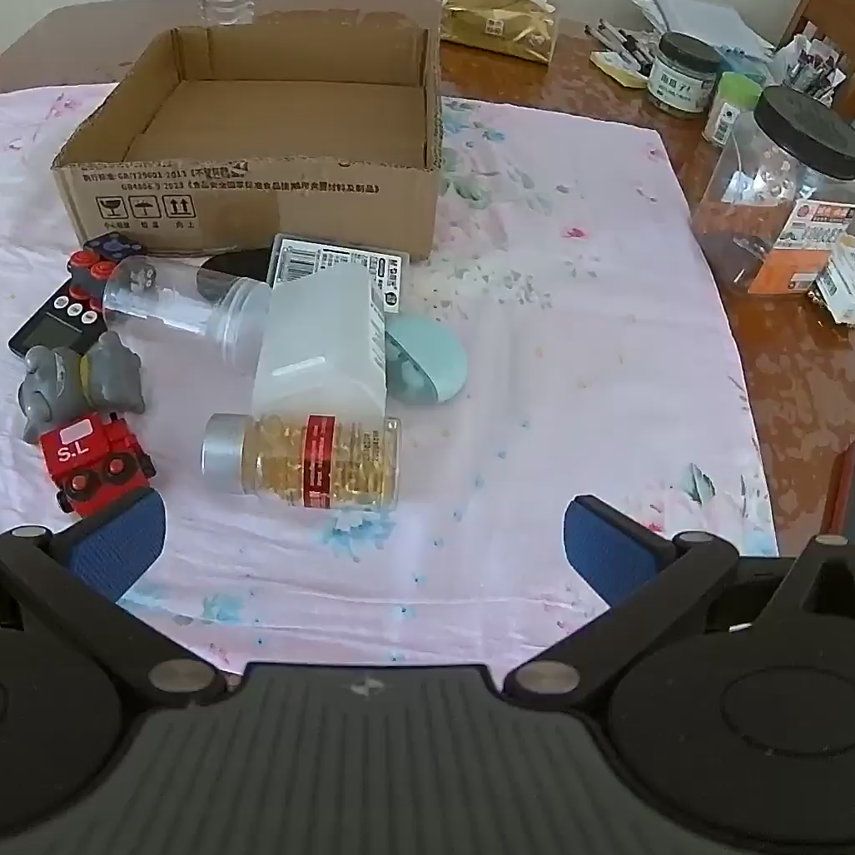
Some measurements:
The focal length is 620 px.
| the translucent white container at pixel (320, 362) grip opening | 63 millimeters. |
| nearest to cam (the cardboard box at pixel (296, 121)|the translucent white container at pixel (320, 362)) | The translucent white container. |
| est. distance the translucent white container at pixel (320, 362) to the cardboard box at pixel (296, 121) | 287 millimeters. |
